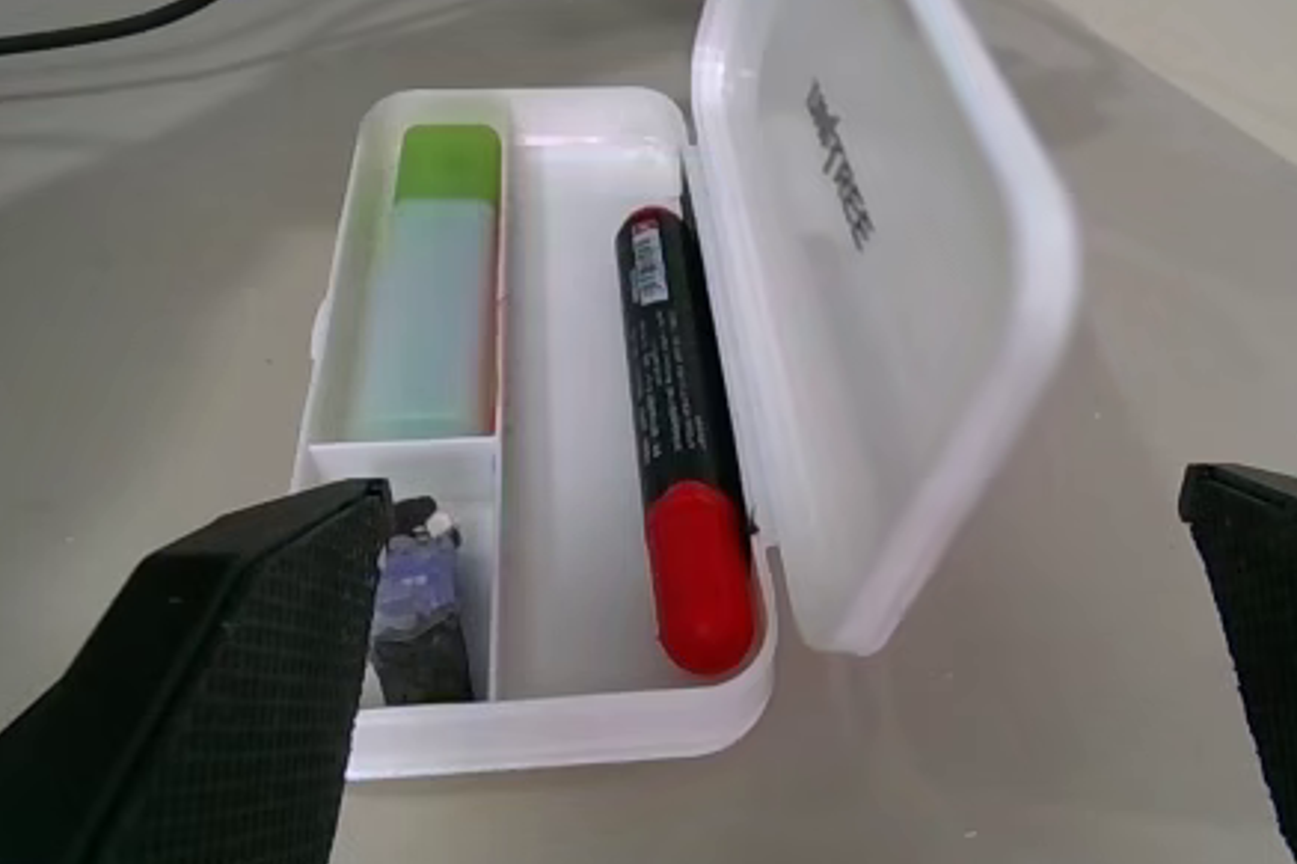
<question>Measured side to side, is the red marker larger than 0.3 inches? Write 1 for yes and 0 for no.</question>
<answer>1</answer>
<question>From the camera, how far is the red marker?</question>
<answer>9.7 inches, roughly.</answer>
